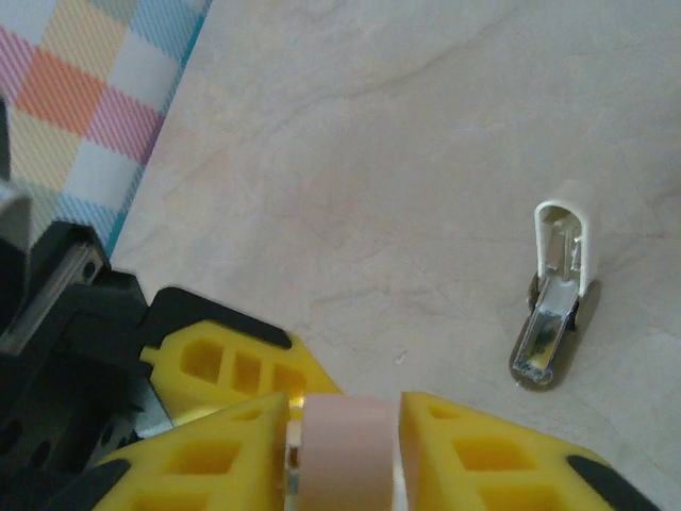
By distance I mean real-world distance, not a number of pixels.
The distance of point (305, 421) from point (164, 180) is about 0.569 meters.
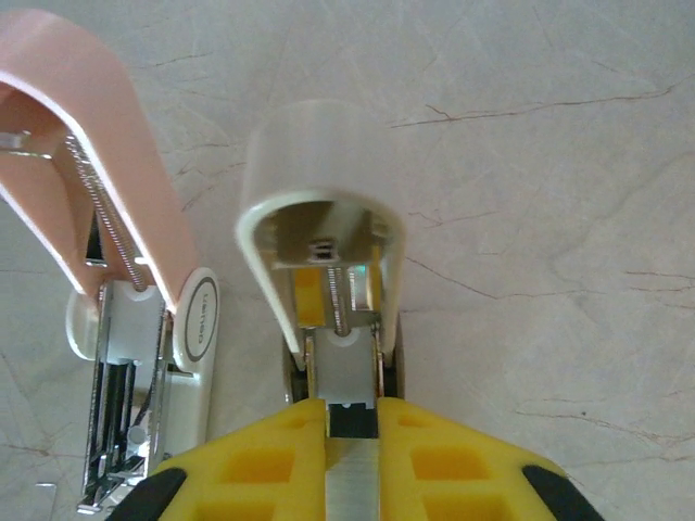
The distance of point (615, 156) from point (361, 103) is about 0.072 meters.
